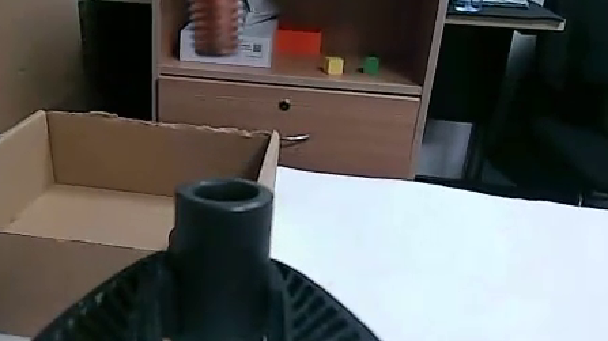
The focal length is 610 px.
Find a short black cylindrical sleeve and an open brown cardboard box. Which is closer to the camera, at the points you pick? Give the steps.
Short black cylindrical sleeve: at (221, 257), depth ~ 11.8 cm
Open brown cardboard box: at (8, 252), depth ~ 25.8 cm
Comparison: 11.8 < 25.8
Closer to the camera: short black cylindrical sleeve
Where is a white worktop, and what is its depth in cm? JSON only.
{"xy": [498, 262], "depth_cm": 35.9}
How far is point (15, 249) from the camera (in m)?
0.26
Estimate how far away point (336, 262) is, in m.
0.35
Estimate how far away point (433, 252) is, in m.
0.37
